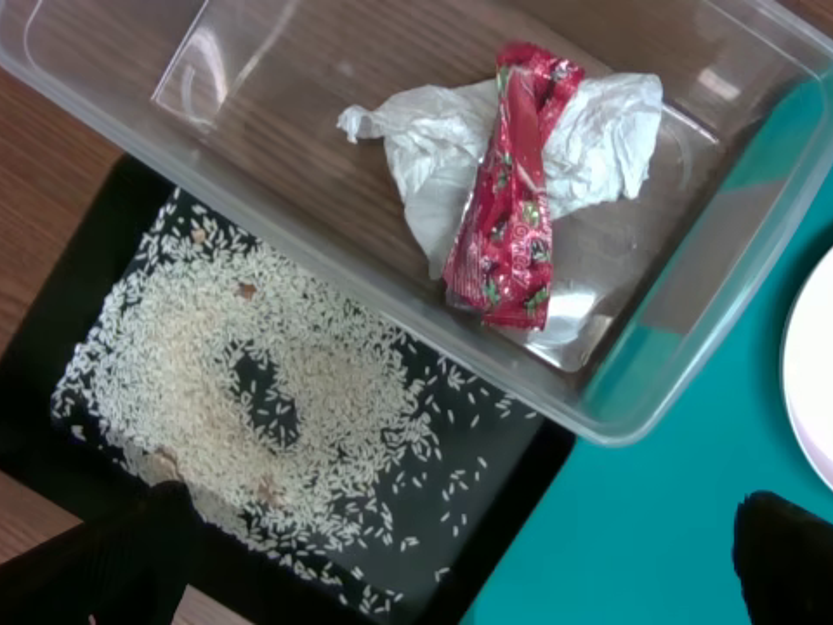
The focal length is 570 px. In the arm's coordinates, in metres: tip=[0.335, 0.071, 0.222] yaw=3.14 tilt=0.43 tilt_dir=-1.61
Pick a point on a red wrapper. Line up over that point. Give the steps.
Red wrapper: at (498, 259)
Spot straight below the gripper: (461, 364)
Error right in the image ≈ 0.017 m
Error up in the image ≈ 0.055 m
Image right, in the arm's axes = (cos(yaw), sin(yaw)) = (cos(3.14), sin(3.14)) = (-1.000, 0.002)
Image up, in the arm's axes = (-sin(yaw), cos(yaw)) = (-0.002, -1.000)
Move = error right × image right + error up × image up = 0.017 × (-1.000, 0.002) + 0.055 × (-0.002, -1.000) = (-0.017, -0.055) m
Goal = tip + move = (0.335, 0.071) + (-0.017, -0.055) = (0.318, 0.016) m
Distance to move = √((-0.017)² + (-0.055)²) = 0.058 m
Lined up before the move (within 0.02 m)? 0.058 ≥ 0.02, so no
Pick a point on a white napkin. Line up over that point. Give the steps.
White napkin: at (434, 122)
Spot straight below the gripper: (461, 364)
Error right in the image ≈ -0.013 m
Error up in the image ≈ 0.118 m
Image right, in the arm's axes = (cos(yaw), sin(yaw)) = (cos(3.14), sin(3.14)) = (-1.000, 0.002)
Image up, in the arm's axes = (-sin(yaw), cos(yaw)) = (-0.002, -1.000)
Move = error right × image right + error up × image up = -0.013 × (-1.000, 0.002) + 0.118 × (-0.002, -1.000) = (0.013, -0.118) m
Goal = tip + move = (0.335, 0.071) + (0.013, -0.118) = (0.348, -0.047) m
Distance to move = √(0.013² + (-0.118)²) = 0.119 m
Lined up before the move (within 0.02 m)? 0.119 ≥ 0.02, so no
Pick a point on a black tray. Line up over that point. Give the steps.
Black tray: at (25, 445)
Spot straight below the gripper: (461, 364)
Error right in the image ≈ -0.241 m
Error up in the image ≈ -0.045 m
Image right, in the arm's axes = (cos(yaw), sin(yaw)) = (cos(3.14), sin(3.14)) = (-1.000, 0.002)
Image up, in the arm's axes = (-sin(yaw), cos(yaw)) = (-0.002, -1.000)
Move = error right × image right + error up × image up = -0.241 × (-1.000, 0.002) + (-0.045) × (-0.002, -1.000) = (0.241, 0.045) m
Goal = tip + move = (0.335, 0.071) + (0.241, 0.045) = (0.576, 0.116) m
Distance to move = √(0.241² + 0.045²) = 0.245 m
Lined up before the move (within 0.02 m)? 0.245 ≥ 0.02, so no
